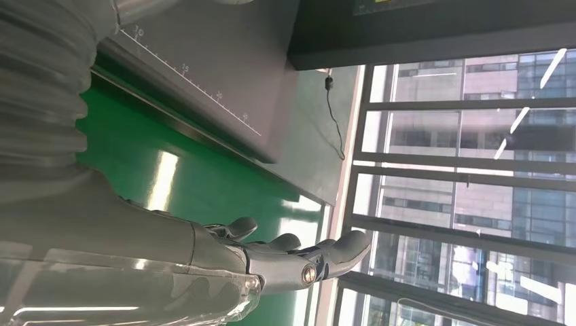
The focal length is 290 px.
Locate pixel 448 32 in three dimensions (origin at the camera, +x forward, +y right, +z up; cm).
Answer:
(31.6, 17.6, 14.7)

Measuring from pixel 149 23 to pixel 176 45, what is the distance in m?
0.028

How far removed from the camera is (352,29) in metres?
0.373

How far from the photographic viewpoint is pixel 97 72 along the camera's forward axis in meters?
0.238

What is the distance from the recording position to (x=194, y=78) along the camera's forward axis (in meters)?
0.274

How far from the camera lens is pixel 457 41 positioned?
1.035 ft

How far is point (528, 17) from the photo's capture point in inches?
11.18

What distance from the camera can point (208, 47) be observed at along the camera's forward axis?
11.21 inches

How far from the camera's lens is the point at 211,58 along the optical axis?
0.290 m

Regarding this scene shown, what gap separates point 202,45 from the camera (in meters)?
0.277

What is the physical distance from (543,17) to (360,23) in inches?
7.19

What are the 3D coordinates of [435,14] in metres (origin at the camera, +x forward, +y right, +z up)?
(0.326, 0.167, 0.172)

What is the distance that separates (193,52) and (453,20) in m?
0.277

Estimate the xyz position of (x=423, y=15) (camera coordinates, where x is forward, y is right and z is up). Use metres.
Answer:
(0.332, 0.156, 0.173)

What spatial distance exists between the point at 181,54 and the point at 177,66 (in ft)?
0.038

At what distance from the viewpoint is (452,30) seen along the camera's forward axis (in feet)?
1.031
